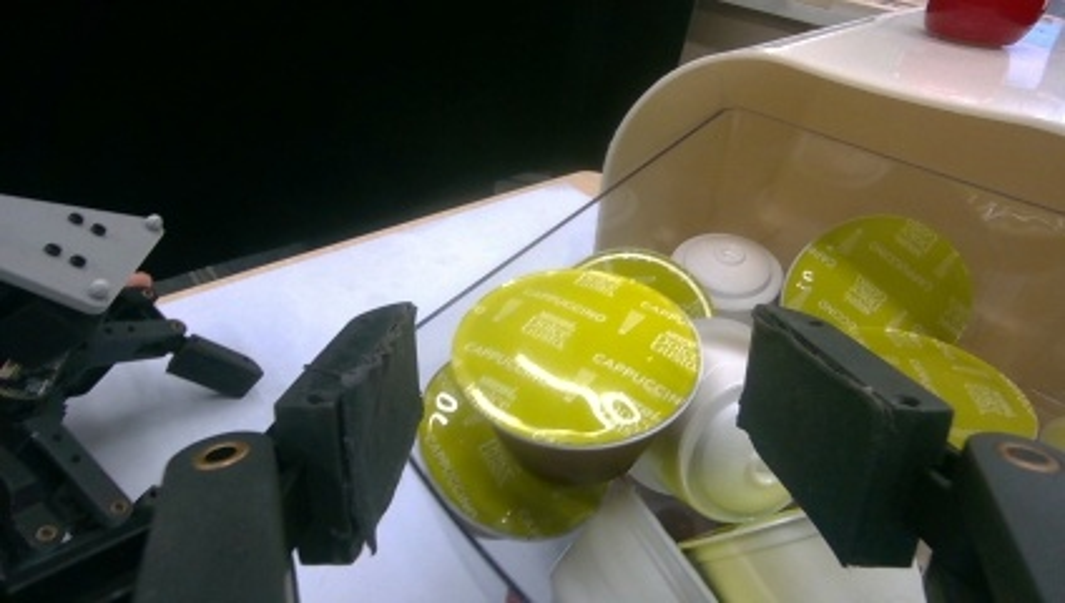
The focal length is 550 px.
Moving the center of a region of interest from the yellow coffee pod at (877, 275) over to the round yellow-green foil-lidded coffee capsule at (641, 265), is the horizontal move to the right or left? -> left
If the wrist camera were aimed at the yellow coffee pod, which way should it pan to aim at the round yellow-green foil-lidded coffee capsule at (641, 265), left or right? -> left
